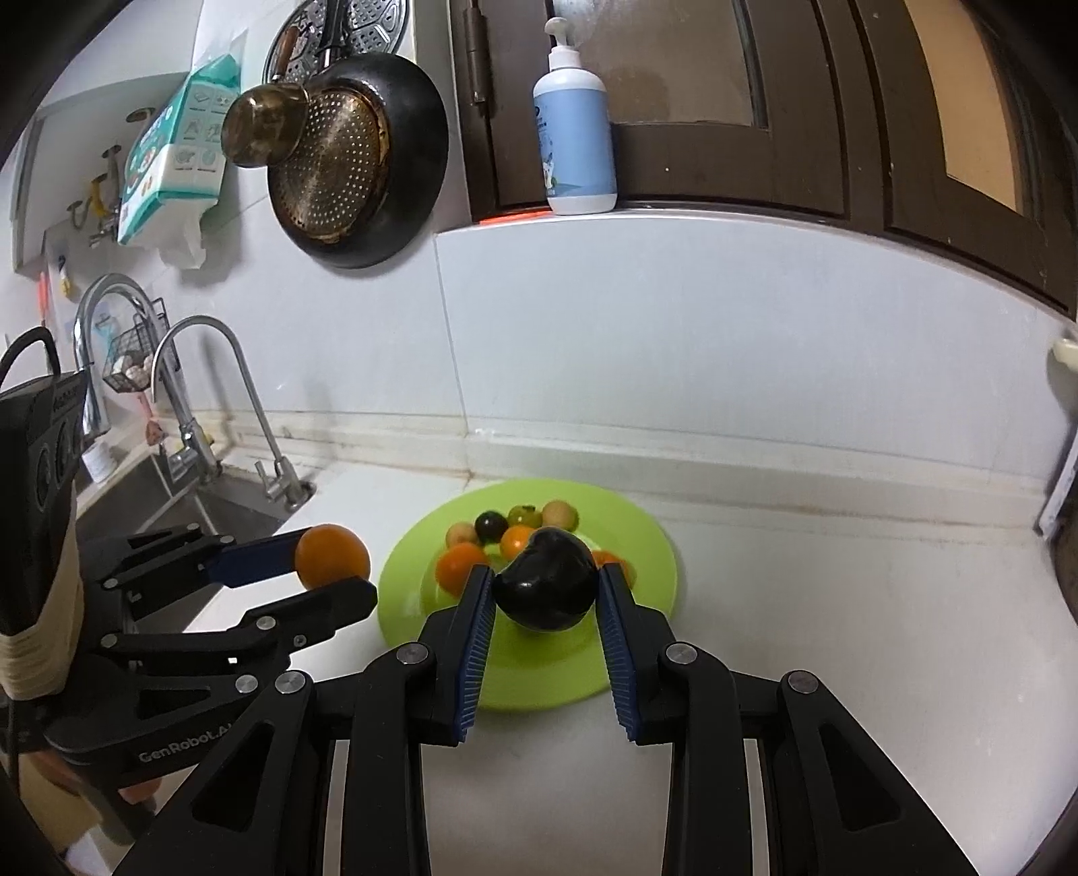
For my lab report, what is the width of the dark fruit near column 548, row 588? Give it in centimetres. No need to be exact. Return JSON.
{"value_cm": 3}
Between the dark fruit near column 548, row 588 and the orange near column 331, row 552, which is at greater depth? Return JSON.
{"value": "orange"}
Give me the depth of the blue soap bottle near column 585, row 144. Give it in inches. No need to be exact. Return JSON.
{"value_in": 10}
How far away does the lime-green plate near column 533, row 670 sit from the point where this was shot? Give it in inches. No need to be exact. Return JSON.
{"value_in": 9}
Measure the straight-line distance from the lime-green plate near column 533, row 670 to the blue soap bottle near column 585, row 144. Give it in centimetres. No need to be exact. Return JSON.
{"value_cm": 37}
